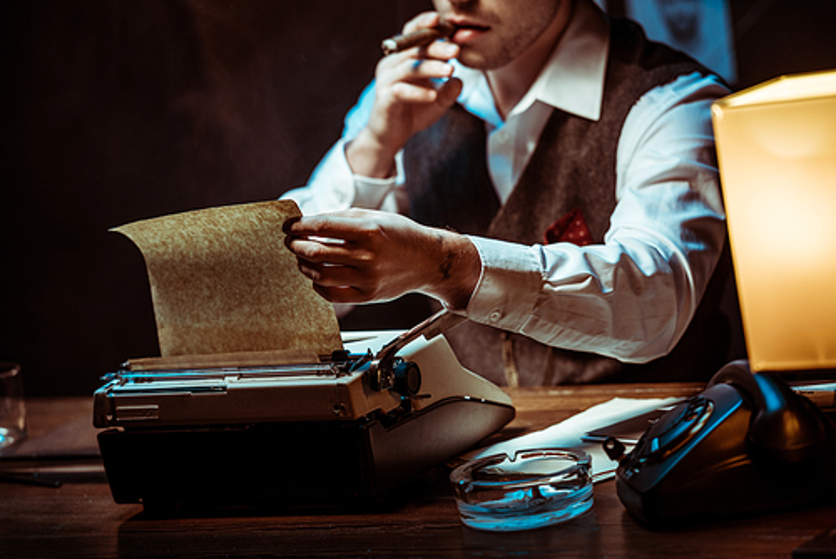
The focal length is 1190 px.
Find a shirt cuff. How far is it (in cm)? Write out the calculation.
Position in the image: (505, 285)
Opposite edges: (502, 328), (505, 241)
Size in pixels = √((505 - 502)² + (328 - 241)²) = 87 px
True size ≈ 8.8 cm
Depth = focal length × true size / size in pixels = 1190 × 8.8 / 87 = 120.4 cm
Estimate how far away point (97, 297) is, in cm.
198.2
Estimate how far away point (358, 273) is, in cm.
105.1
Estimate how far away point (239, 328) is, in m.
1.07
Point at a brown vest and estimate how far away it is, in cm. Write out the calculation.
Position in the image: (549, 200)
Opposite edges: (545, 126), (596, 380)
Size in pixels = √((596 - 545)² + (380 - 126)²) = 259 px
True size ≈ 36.4 cm
Depth = focal length × true size / size in pixels = 1190 × 36.4 / 259 = 167.2 cm
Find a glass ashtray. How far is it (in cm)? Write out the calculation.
Position in the image: (524, 489)
Opposite edges: (457, 497), (591, 481)
Size in pixels = √((591 - 457)² + (497 - 481)²) = 135 px
True size ≈ 11.0 cm
Depth = focal length × true size / size in pixels = 1190 × 11.0 / 135 = 97.0 cm
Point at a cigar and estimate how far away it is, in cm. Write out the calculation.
Position in the image: (417, 37)
Opposite edges: (382, 47), (455, 27)
Size in pixels = √((455 - 382)² + (47 - 27)²) = 76 px
True size ≈ 10.2 cm
Depth = focal length × true size / size in pixels = 1190 × 10.2 / 76 = 159.7 cm
